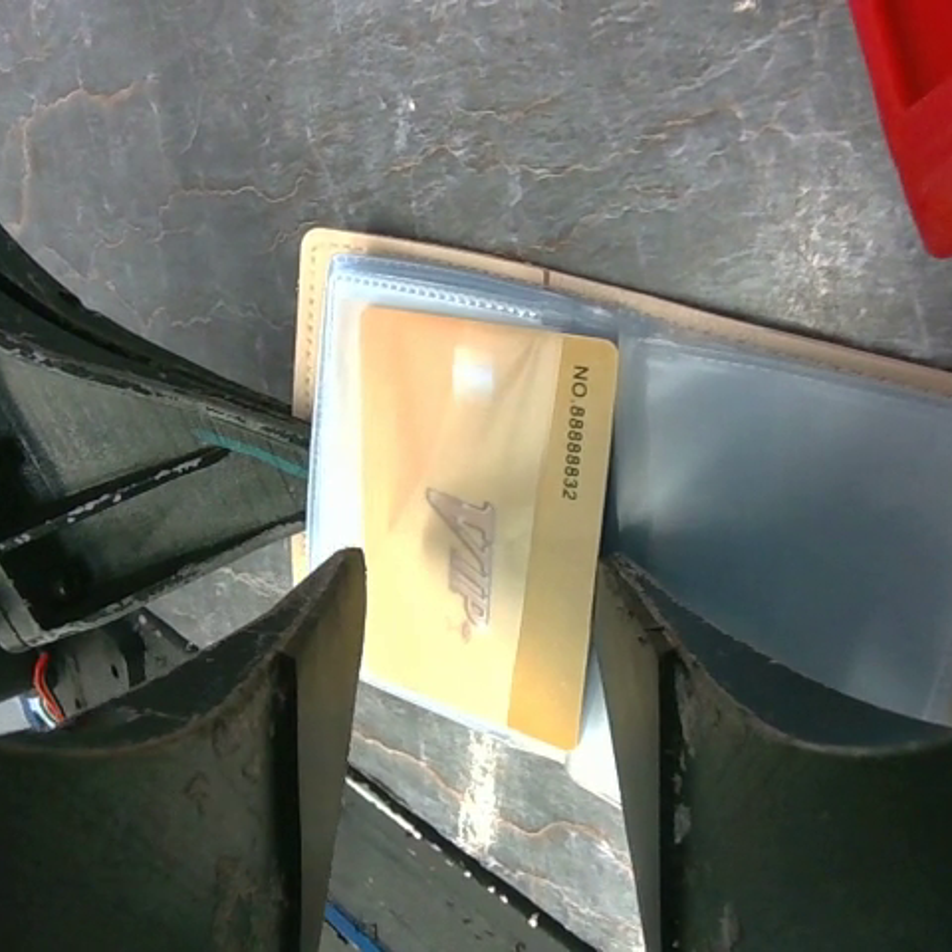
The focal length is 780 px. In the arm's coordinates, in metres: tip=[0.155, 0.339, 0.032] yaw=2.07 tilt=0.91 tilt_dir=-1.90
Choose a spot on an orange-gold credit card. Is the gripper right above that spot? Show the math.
Orange-gold credit card: pixel (484, 461)
Where the gripper would land: (499, 560)
Gap right in the picture ≈ -0.002 m
Gap up in the picture ≈ 0.021 m
Picture right, in the arm's axes = (cos(yaw), sin(yaw)) = (cos(2.07), sin(2.07)) = (-0.479, 0.878)
Picture up, in the arm's axes = (-sin(yaw), cos(yaw)) = (-0.878, -0.479)
Move = gap right * picture right + gap up * picture up = -0.002 * (-0.479, 0.878) + 0.021 * (-0.878, -0.479) = (-0.017, -0.012) m
Target = tip + move = (0.155, 0.339) + (-0.017, -0.012) = (0.138, 0.327) m
Distance to move = sqrt((-0.017)^2 + (-0.012)^2) = 0.021 m
Lined up (within 0.02 m)? 0.021 >= 0.02, so no
